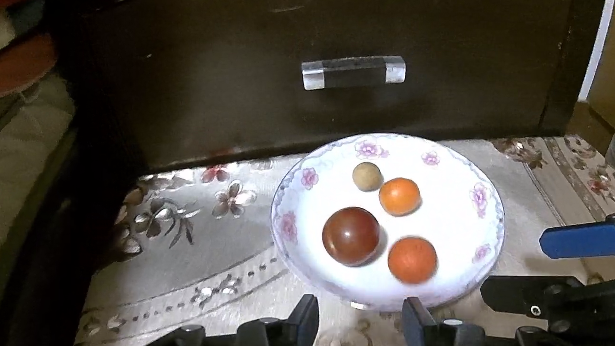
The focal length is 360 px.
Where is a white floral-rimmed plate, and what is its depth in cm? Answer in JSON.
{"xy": [459, 216], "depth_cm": 28.9}
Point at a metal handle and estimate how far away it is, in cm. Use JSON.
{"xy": [353, 70], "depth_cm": 27.9}
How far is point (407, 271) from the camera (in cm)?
23.4
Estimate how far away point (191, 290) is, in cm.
24.9
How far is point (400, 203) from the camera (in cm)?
28.0
